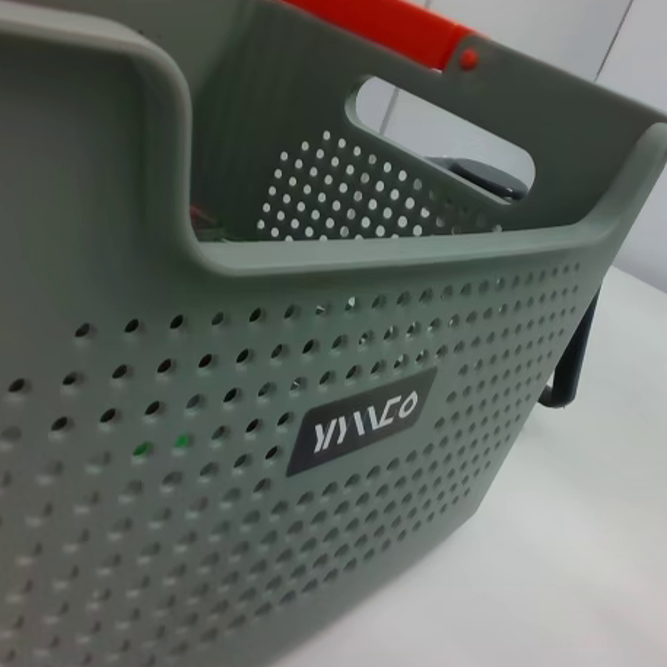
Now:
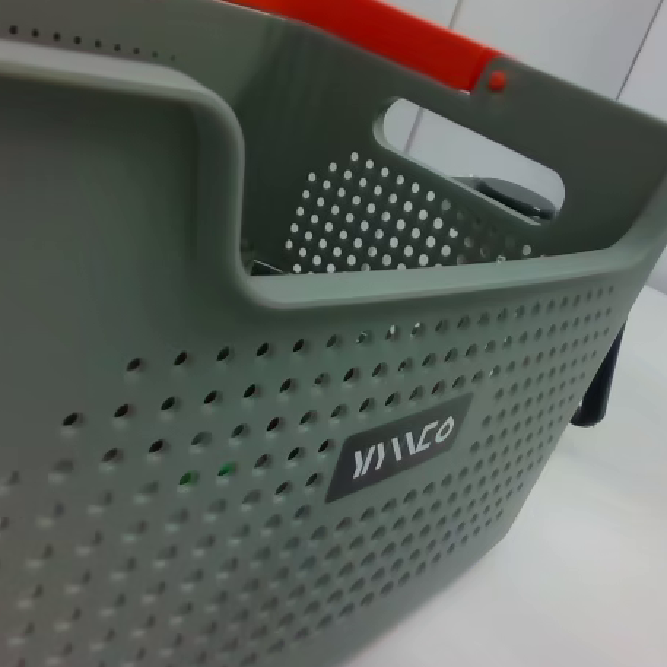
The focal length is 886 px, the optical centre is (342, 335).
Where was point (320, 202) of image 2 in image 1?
[292, 181]
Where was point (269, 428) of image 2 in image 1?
[226, 399]
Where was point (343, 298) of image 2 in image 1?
[299, 266]
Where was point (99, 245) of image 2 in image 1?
[42, 206]
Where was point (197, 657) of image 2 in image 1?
[156, 631]
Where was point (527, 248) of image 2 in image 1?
[498, 228]
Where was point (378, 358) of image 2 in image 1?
[338, 330]
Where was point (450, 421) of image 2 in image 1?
[413, 396]
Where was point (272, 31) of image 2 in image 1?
[243, 6]
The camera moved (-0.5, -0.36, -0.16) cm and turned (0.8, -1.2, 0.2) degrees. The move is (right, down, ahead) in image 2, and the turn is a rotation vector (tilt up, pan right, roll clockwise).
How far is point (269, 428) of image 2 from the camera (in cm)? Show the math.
In image 1: (226, 399)
Lens distortion: small
Without the rotation = (226, 399) rotated by (-0.8, 1.2, -0.2) degrees = (245, 412)
Disparity in x = 245 − 269 = -24 px
Pixels from centre = 245 − 342 = -97 px
Depth = (focal length × move right − pixels from centre × move ahead) / disparity = (886 × (-0.5) − (-97) × (-0.16)) / (-24) = (-443 − 15.52) / (-24) = -458.52 / (-24) = 19.1 cm
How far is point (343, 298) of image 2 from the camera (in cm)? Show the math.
In image 1: (299, 266)
Lens distortion: small
Without the rotation = (299, 266) rotated by (-0.8, 1.2, -0.2) degrees = (317, 279)
Disparity in x = 317 − 343 = -26 px
Pixels from centre = 317 − 342 = -25 px
Depth = (focal length × move right − pixels from centre × move ahead) / disparity = (886 × (-0.5) − (-25) × (-0.16)) / (-26) = (-443 − 4) / (-26) = -447 / (-26) = 17.2 cm
